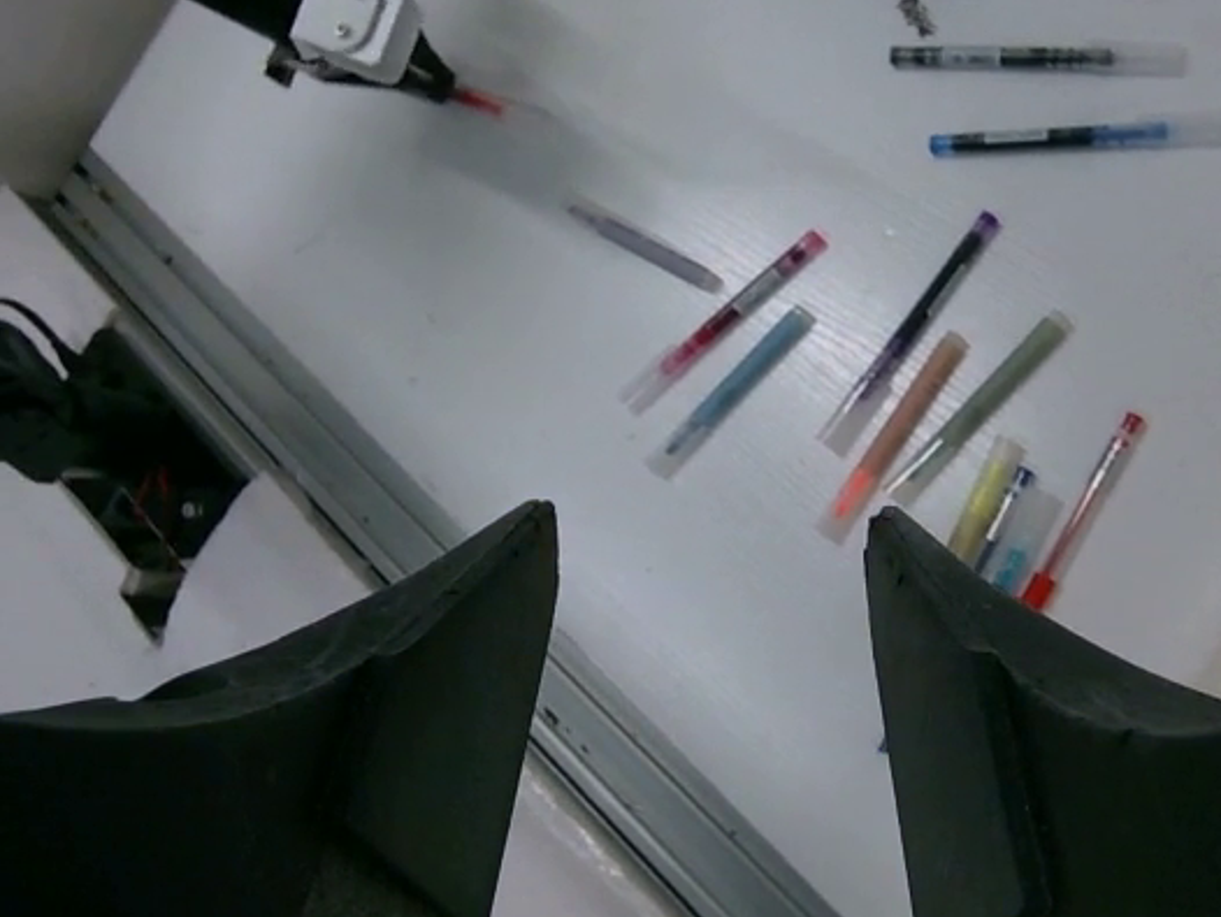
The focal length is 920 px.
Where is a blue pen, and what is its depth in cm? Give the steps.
Position in the image: (795, 326)
Edge pixels: (657, 470), (807, 311)
Size in pixels = √((807 - 657)² + (470 - 311)²) = 219 px
True size ≈ 11.8 cm
Distance = focal length · true size / size in pixels = 920 · 11.8 / 219 = 49.6 cm
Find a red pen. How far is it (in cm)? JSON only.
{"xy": [1124, 453], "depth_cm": 41.3}
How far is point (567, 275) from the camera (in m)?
0.54
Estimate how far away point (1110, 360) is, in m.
0.42
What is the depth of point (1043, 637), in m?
0.09
